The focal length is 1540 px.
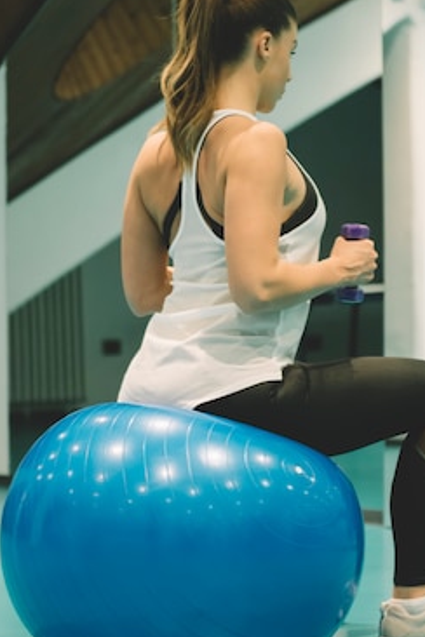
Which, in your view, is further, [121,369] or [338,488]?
[121,369]

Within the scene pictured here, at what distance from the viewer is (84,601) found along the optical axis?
3.14 meters

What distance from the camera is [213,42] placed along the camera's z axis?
11.0 ft

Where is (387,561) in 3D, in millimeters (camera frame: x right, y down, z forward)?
(542, 752, 4800)

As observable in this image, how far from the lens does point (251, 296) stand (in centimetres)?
317

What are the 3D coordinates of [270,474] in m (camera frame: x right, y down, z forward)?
(0.12, 0.31, 3.12)

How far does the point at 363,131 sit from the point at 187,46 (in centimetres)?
265

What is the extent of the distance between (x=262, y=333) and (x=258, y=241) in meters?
0.24

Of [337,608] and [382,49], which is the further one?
[382,49]

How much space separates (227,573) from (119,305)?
665 centimetres

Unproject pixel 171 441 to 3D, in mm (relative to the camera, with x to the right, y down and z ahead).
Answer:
(-83, 248, 3126)

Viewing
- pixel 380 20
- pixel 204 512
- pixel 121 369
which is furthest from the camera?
pixel 121 369

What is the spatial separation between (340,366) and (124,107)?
152 inches

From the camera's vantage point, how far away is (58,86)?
23.7 feet

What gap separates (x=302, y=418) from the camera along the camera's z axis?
3279mm

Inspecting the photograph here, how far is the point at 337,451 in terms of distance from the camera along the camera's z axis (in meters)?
3.37

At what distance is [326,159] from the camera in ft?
19.5

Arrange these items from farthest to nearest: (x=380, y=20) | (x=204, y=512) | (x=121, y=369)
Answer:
(x=121, y=369), (x=380, y=20), (x=204, y=512)

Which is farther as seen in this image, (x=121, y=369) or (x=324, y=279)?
(x=121, y=369)

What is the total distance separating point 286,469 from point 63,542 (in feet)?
1.56

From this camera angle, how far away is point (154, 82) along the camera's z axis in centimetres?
676

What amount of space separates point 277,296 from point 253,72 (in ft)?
1.72

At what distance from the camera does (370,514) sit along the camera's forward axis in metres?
5.97
